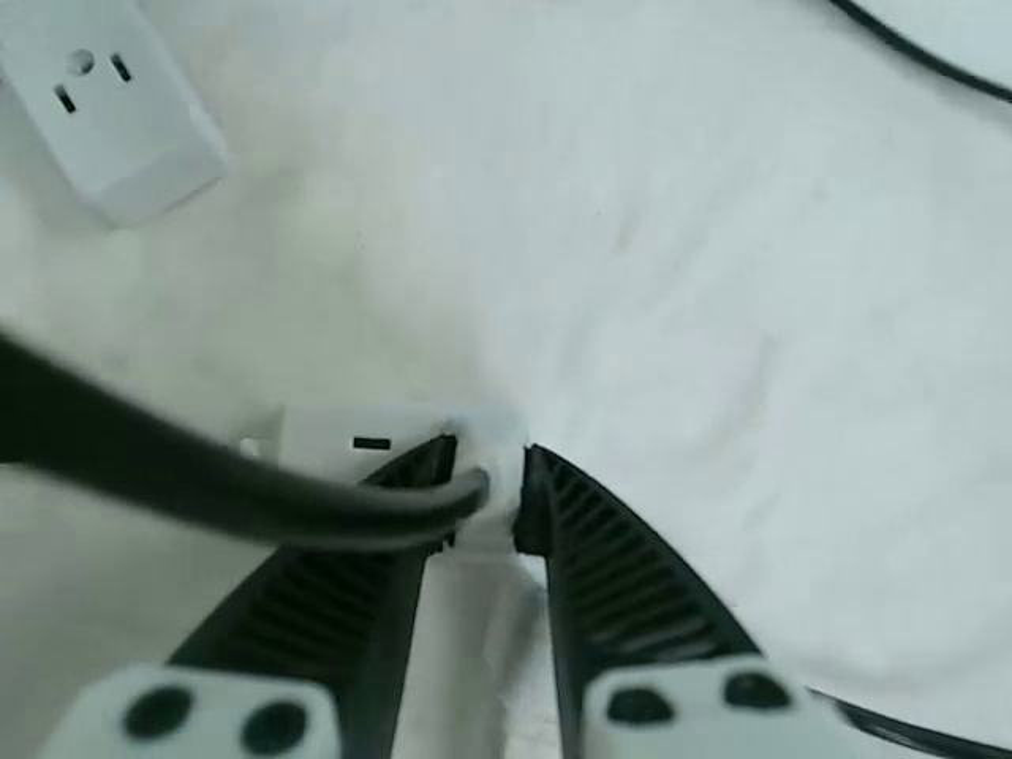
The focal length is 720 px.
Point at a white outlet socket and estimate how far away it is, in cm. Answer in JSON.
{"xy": [111, 103], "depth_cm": 12.6}
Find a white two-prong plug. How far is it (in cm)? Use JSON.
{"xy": [351, 432], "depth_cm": 13.7}
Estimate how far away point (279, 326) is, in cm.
13.9
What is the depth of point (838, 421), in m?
0.145
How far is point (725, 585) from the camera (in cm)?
14.0
